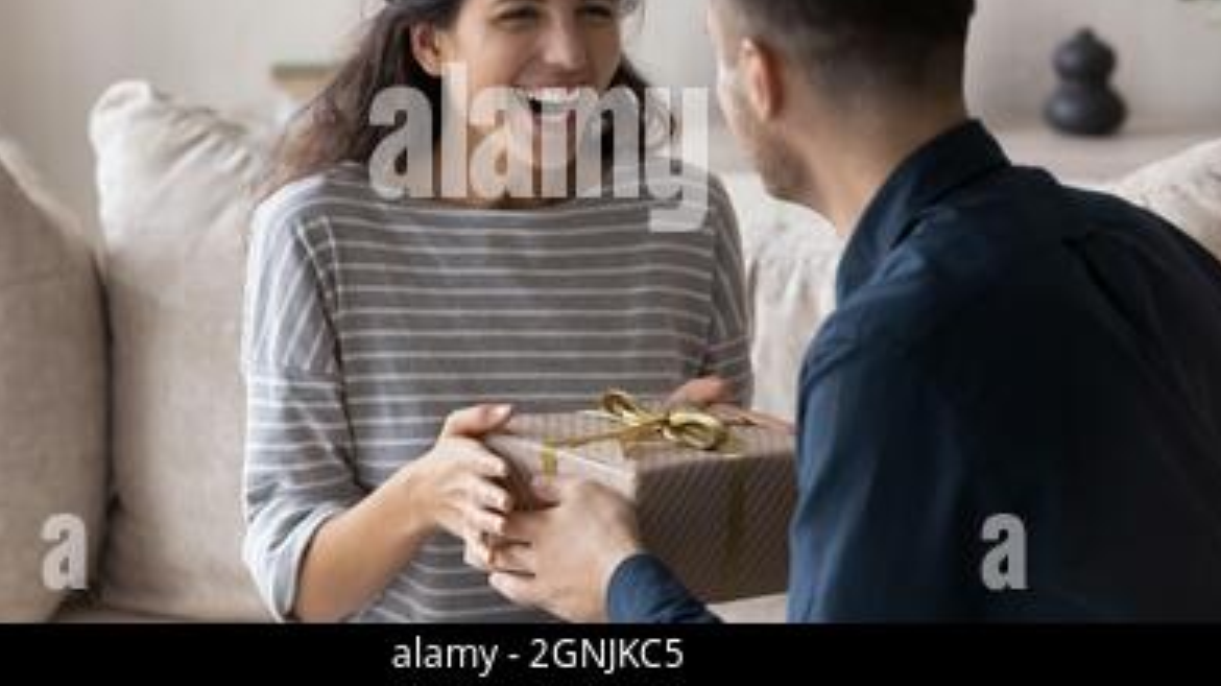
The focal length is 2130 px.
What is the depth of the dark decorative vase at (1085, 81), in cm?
332.4
